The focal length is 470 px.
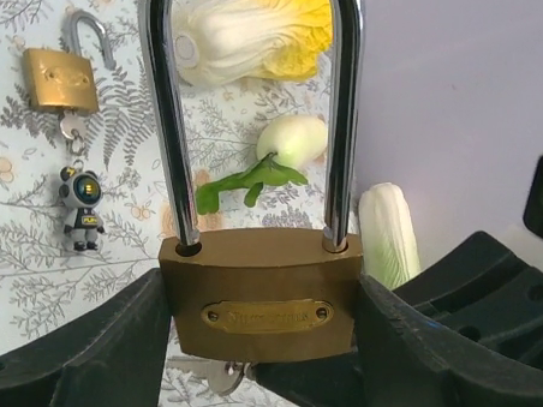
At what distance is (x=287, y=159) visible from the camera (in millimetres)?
487

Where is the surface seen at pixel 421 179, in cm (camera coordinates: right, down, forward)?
(22.2, -3.5, 70.4)

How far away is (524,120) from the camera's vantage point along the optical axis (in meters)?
0.63

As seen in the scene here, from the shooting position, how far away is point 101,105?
1.215 feet

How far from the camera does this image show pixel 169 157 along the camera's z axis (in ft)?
0.38

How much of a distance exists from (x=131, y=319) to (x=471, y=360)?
0.07m

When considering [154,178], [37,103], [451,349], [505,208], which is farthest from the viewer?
[505,208]

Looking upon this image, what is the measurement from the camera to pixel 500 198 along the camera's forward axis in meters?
0.64

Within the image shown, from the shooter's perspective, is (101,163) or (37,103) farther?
(101,163)

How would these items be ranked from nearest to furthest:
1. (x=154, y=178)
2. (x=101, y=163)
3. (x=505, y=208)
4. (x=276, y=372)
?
(x=276, y=372) < (x=101, y=163) < (x=154, y=178) < (x=505, y=208)

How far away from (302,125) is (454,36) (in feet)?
1.10

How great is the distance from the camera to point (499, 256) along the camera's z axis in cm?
20.3

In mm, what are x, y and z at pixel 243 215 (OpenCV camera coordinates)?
(-29, 13, 488)

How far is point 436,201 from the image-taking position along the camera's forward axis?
0.69 meters

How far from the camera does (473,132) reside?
667 millimetres

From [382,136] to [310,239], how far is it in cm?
64.0

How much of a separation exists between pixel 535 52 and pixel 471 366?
0.68m

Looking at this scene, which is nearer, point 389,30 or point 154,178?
point 154,178

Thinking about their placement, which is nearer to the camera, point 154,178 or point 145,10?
point 145,10

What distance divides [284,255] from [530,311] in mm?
111

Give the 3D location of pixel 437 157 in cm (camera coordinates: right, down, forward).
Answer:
(24.3, -6.6, 69.3)

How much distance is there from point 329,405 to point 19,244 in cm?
23.0

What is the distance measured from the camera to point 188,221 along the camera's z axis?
12.6 cm
